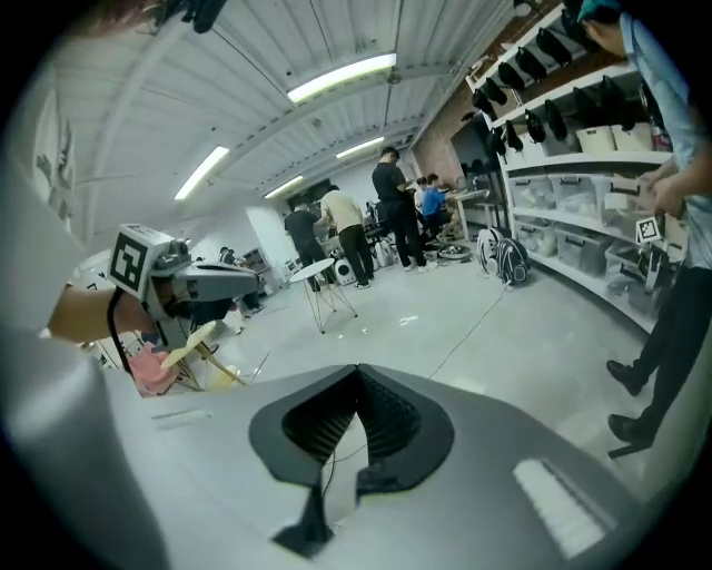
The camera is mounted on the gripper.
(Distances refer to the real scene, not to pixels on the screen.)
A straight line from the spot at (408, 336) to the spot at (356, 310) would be 0.83 meters long.
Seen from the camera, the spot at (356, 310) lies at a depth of 2.01 meters.
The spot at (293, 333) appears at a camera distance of 2.05 meters.
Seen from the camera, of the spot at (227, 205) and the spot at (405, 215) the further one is the spot at (227, 205).
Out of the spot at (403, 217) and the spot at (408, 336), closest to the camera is the spot at (408, 336).
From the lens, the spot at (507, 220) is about 1.78 meters away.
